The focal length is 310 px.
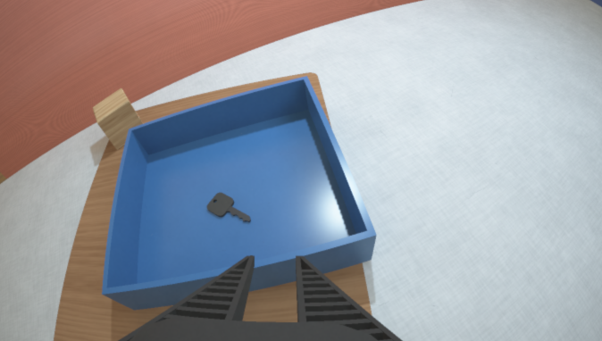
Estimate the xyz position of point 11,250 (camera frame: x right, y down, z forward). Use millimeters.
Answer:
(-412, 116, 284)

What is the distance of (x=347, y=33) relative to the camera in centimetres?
47.7

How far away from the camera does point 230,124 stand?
0.346m

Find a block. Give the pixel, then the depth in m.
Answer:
[116, 117], 0.343 m

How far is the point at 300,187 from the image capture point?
28.9 centimetres

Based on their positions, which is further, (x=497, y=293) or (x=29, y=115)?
(x=29, y=115)

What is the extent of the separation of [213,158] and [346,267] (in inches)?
7.32

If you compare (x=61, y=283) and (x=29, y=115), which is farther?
(x=29, y=115)

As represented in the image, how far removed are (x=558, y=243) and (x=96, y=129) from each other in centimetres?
62.7

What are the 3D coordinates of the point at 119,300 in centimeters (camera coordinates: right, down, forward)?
(-15.0, 10.9, 20.6)

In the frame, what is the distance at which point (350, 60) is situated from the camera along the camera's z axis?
0.423 meters

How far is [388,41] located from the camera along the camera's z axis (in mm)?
447

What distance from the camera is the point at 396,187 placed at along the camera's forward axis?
0.280 meters

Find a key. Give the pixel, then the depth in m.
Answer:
(225, 207), 0.282 m

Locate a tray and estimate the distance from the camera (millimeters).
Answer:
[263,182], 298 millimeters

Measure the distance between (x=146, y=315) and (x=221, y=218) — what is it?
0.117m

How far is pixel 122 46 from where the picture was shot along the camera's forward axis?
0.565 m

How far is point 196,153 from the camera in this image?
1.104ft

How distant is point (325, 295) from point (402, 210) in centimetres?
17.1

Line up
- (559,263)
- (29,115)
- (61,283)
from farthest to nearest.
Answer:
(29,115) > (61,283) > (559,263)
